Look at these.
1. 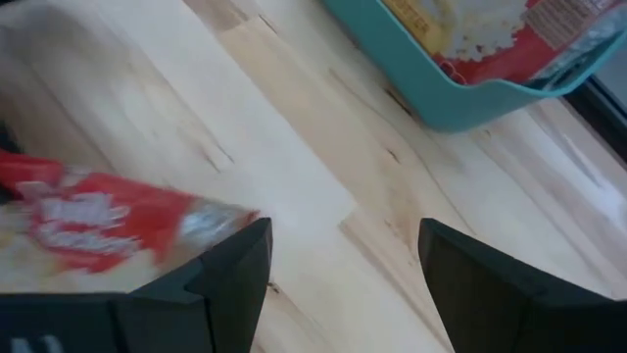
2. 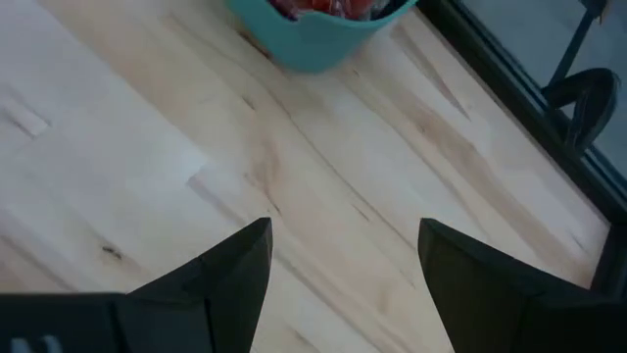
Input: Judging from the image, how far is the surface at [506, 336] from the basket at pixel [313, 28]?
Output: 16.6 cm
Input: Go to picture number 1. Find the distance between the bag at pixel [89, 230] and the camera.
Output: 16.1 cm
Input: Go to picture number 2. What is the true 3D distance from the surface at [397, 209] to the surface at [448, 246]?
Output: 15.5 cm
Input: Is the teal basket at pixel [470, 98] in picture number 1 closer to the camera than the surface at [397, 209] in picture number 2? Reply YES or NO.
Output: YES
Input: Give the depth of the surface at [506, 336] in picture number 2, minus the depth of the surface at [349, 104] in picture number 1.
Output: -15.9 cm
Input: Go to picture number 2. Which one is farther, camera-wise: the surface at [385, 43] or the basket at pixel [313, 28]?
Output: The surface at [385, 43]
